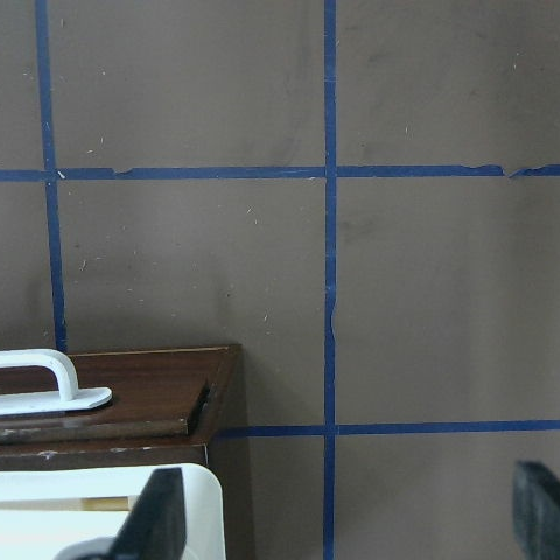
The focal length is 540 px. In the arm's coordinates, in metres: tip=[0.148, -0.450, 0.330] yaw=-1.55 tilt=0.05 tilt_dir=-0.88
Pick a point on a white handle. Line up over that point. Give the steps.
White handle: pixel (49, 358)
Going straight down, the gripper lands at: (307, 317)
Offset right in the image: about -0.166 m
Offset up in the image: about -0.001 m
Image right, in the arm's axes = (cos(yaw), sin(yaw)) = (cos(-1.55), sin(-1.55)) = (0.021, -1.000)
Image up, in the arm's axes = (-sin(yaw), cos(yaw)) = (1.000, 0.021)
Move = offset right * image right + offset up * image up = -0.166 * (0.021, -1.000) + (-0.001) * (1.000, 0.021) = (-0.004, 0.166) m
New position = tip + move = (0.148, -0.450) + (-0.004, 0.166) = (0.144, -0.284) m
Length of the move = sqrt((-0.004)^2 + 0.166^2) = 0.166 m
Already lined up (within 0.02 m)? 0.166 >= 0.02, so no
